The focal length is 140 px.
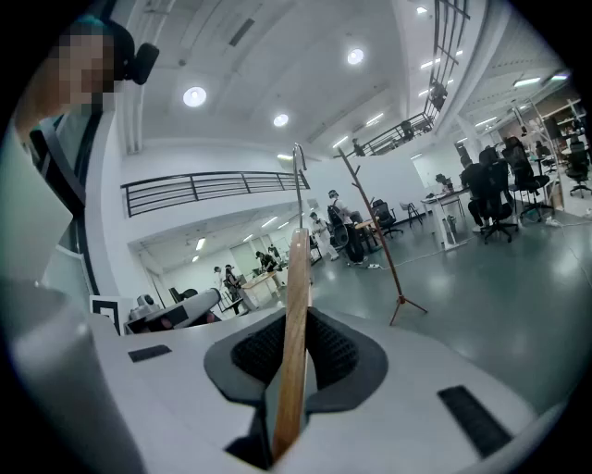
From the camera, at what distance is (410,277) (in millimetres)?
1699

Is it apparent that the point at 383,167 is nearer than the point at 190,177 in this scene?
No

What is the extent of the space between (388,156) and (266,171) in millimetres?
4682

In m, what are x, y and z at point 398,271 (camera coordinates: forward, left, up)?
(2.012, -1.648, -0.566)

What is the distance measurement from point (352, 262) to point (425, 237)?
187.3 centimetres

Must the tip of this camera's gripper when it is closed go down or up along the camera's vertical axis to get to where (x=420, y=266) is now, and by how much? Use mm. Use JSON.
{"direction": "down", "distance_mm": 395}

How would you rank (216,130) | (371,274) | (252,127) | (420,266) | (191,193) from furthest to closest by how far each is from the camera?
(252,127) > (216,130) > (191,193) > (371,274) > (420,266)

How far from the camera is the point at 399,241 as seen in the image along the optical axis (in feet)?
10.55

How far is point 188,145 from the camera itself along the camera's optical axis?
3.17 metres

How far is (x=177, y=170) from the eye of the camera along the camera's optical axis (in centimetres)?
280.2

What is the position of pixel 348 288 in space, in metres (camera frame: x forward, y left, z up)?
(2.431, -0.910, -0.939)

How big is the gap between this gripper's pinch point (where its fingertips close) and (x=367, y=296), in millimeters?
2202

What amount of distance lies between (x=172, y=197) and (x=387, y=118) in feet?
30.09

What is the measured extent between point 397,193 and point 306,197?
3668mm

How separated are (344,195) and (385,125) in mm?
4489

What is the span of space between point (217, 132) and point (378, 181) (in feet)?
19.82

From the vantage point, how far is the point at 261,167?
17.051 ft

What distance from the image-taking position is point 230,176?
3.96 meters

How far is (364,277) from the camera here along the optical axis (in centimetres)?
247.7

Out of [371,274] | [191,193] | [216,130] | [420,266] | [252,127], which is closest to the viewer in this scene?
[420,266]

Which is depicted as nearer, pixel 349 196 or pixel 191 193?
pixel 191 193

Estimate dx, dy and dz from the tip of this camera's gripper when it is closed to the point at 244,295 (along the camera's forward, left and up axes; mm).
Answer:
(3951, 1710, -1777)

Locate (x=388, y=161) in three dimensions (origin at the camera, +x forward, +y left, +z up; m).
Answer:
(4.146, -3.219, 2.734)

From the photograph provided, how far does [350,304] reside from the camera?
1.93 meters

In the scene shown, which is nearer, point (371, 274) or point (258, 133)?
point (371, 274)

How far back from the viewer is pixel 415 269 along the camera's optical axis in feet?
5.79

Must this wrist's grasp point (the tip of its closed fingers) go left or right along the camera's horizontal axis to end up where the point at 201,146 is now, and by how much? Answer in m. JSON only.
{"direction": "left", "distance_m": 3.126}
